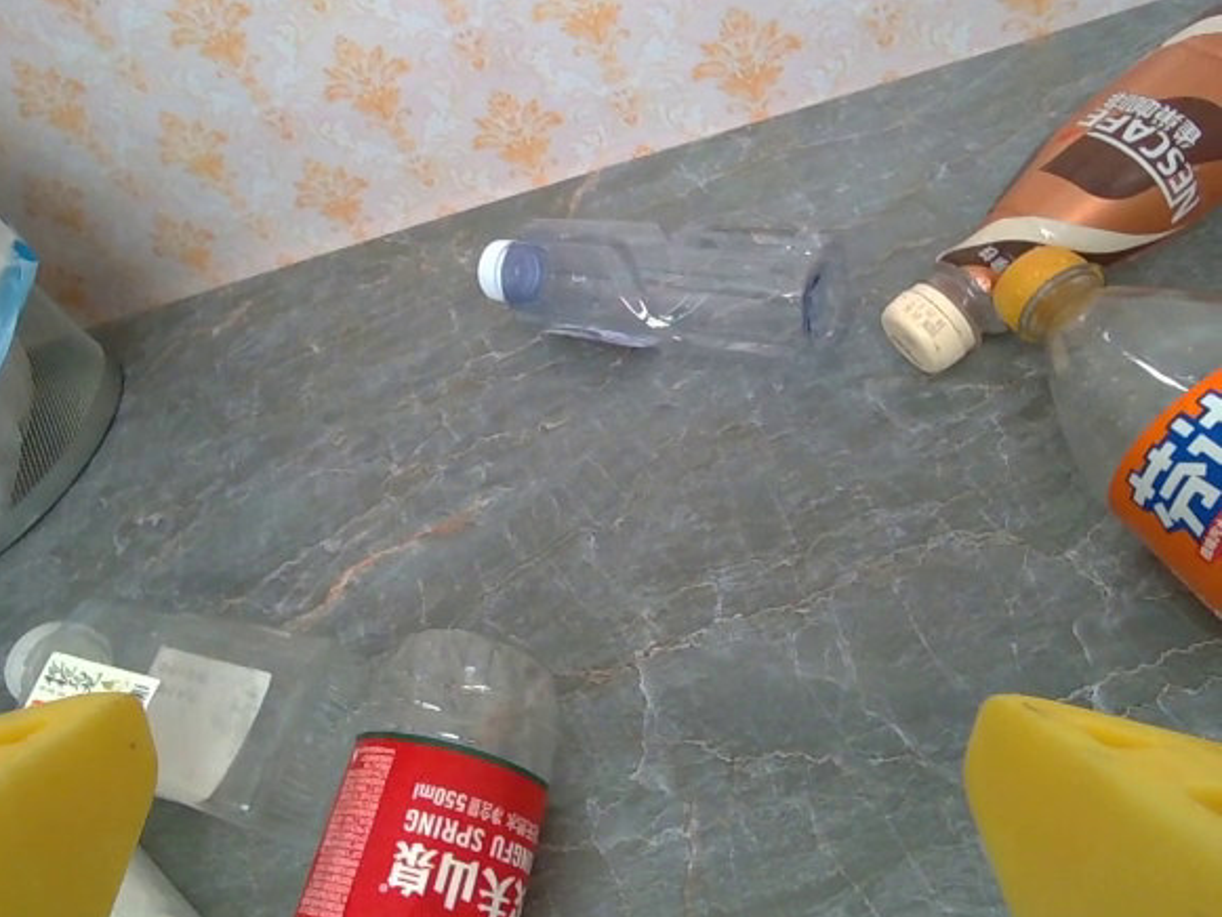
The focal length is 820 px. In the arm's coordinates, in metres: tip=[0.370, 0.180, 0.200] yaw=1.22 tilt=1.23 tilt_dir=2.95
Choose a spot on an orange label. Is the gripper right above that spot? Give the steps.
Orange label: pixel (1168, 478)
Going straight down, the gripper lands: below the picture
Offset right in the picture ≈ 0.112 m
Offset up in the picture ≈ 0.092 m
Picture right, in the arm's axes = (cos(yaw), sin(yaw)) = (cos(1.22), sin(1.22)) = (0.344, 0.939)
Picture up, in the arm's axes = (-sin(yaw), cos(yaw)) = (-0.939, 0.344)
Move = offset right × picture right + offset up × picture up = 0.112 × (0.344, 0.939) + 0.092 × (-0.939, 0.344) = (-0.048, 0.137) m
New position = tip + move = (0.370, 0.180) + (-0.048, 0.137) = (0.322, 0.317) m
Distance to move = √((-0.048)² + 0.137²) = 0.145 m
Lined up (within 0.02 m)? 0.145 ≥ 0.02, so no
